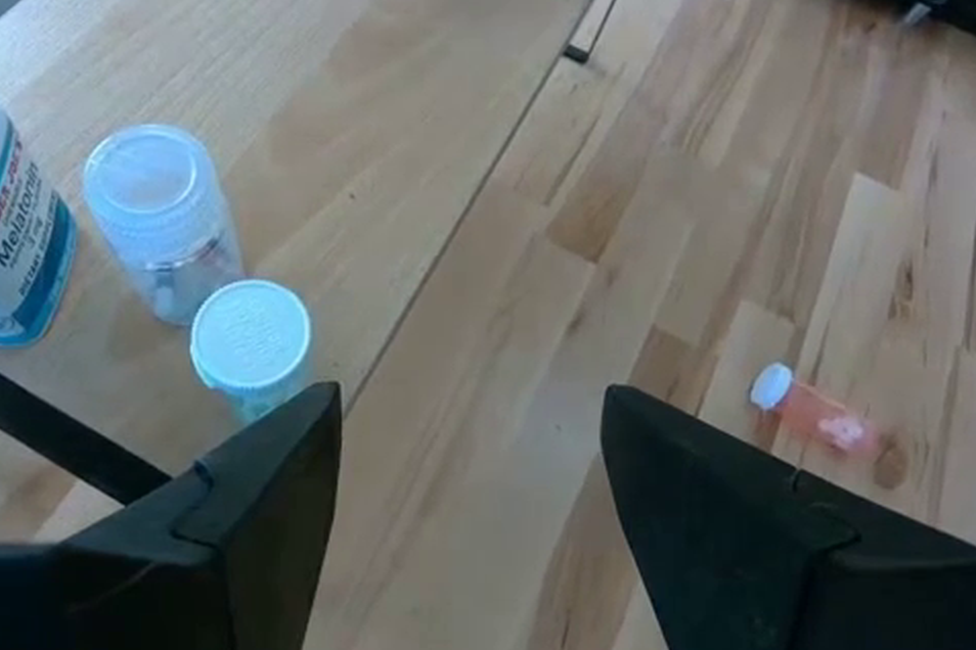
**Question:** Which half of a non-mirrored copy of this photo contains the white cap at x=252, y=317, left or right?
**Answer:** left

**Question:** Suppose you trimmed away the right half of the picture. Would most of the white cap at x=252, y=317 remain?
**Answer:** yes

